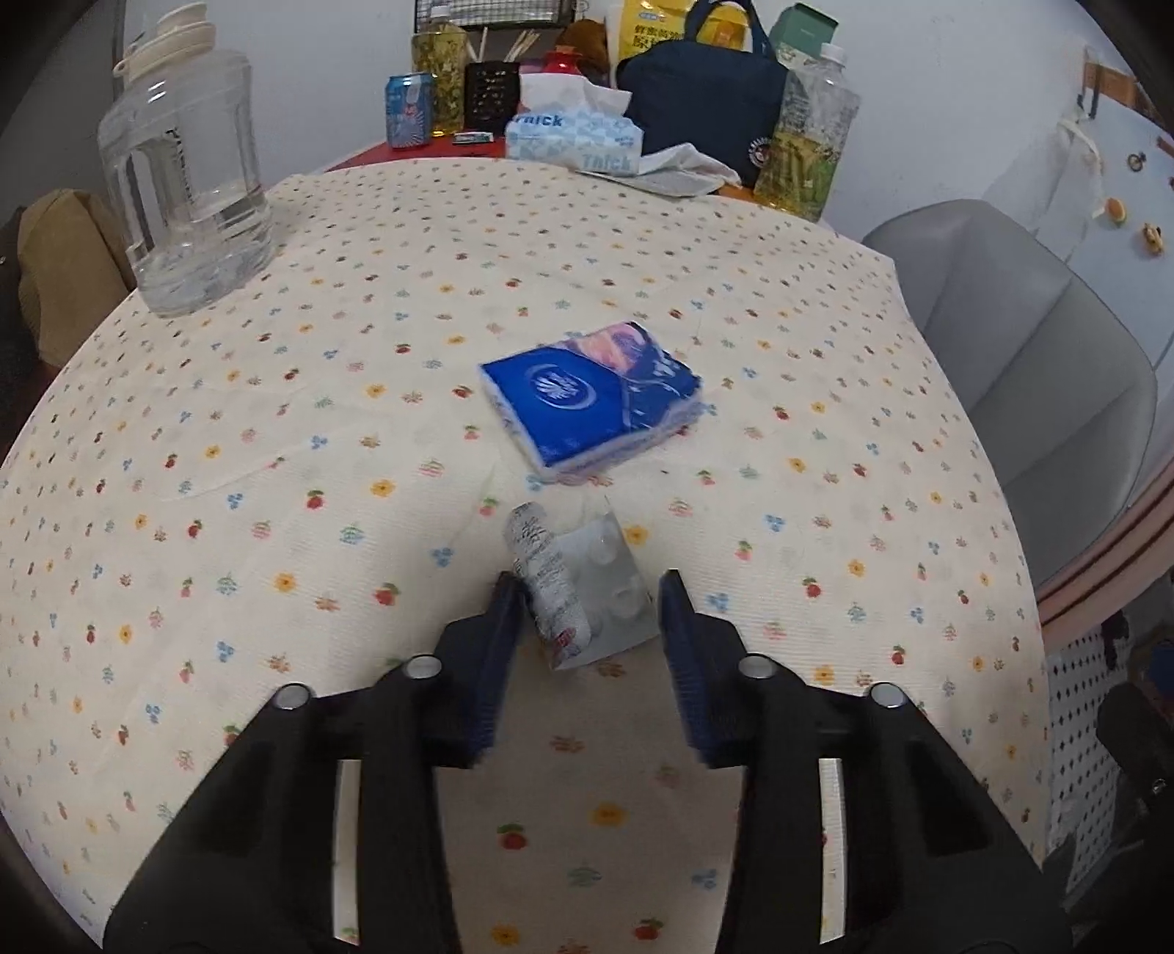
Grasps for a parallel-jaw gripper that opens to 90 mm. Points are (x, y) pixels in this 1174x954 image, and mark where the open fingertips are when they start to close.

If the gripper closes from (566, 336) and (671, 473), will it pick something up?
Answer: Yes

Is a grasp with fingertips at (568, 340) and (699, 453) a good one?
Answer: Yes

